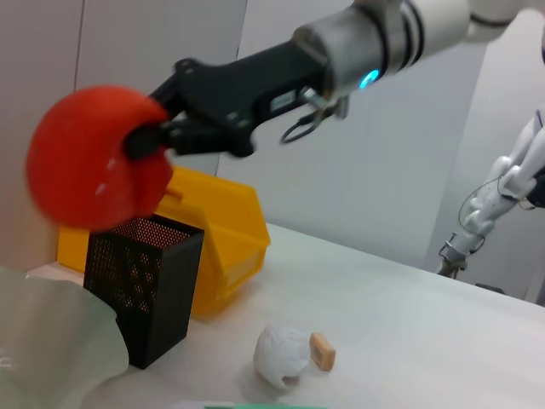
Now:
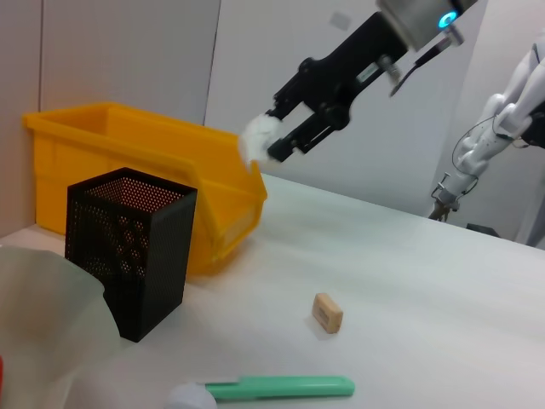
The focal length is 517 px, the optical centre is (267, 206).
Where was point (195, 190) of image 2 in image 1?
[202, 231]
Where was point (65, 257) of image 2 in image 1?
[83, 287]
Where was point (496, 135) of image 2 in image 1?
[501, 195]
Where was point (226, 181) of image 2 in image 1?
[233, 226]
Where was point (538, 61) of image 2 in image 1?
[541, 126]
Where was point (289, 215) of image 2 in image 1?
[293, 262]
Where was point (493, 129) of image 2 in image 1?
[498, 190]
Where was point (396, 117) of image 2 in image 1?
[396, 174]
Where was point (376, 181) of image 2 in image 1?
[378, 234]
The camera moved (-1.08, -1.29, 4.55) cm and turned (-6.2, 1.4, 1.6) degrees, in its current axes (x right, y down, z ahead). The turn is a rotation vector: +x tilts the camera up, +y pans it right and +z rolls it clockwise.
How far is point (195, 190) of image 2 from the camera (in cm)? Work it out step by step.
Same point in image 1: (202, 231)
Lens distortion: small
Corrected for the turn = (202, 231) rotated by (6.2, -1.4, -1.6) degrees = (189, 177)
Disparity in y = 177 - 190 = -13 px
Pixels from centre = 177 - 206 = -29 px
Depth = (focal length * move down - pixels from centre * move ahead) / disparity = (517 * (-1.29) - (-29) * 4.55) / (-13) = (-666.93 - (-131.95)) / (-13) = -534.98 / (-13) = 41.2 cm
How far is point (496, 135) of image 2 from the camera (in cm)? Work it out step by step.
Same point in image 1: (501, 195)
Lens distortion: small
Corrected for the turn = (501, 195) rotated by (6.2, -1.4, -1.6) degrees = (487, 133)
Disparity in x = 487 - 496 = -9 px, too small to triangulate
Depth by eye: about 182.7 cm
